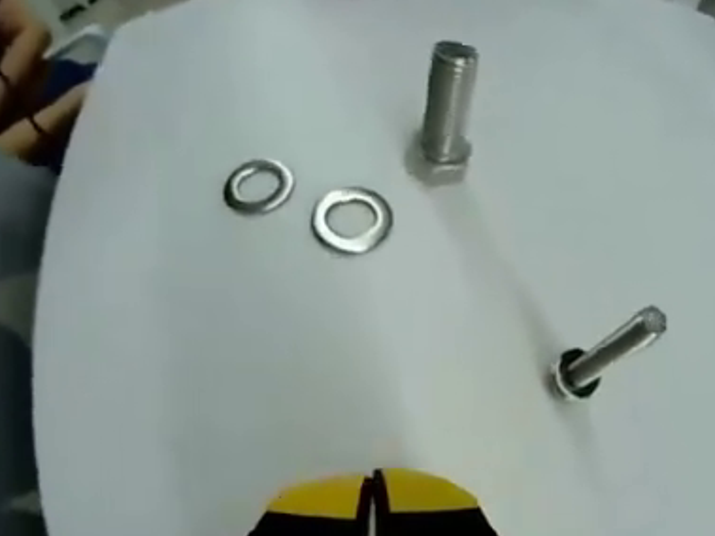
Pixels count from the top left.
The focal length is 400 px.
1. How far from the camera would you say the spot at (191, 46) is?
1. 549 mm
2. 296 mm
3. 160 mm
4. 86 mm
2
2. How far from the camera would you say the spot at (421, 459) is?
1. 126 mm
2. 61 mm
1
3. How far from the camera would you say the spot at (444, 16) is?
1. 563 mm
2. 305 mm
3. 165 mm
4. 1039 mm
2
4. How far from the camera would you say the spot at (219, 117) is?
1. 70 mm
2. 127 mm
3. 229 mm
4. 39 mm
3
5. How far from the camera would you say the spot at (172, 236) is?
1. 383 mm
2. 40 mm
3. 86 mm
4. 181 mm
4
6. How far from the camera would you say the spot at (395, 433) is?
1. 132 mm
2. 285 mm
1
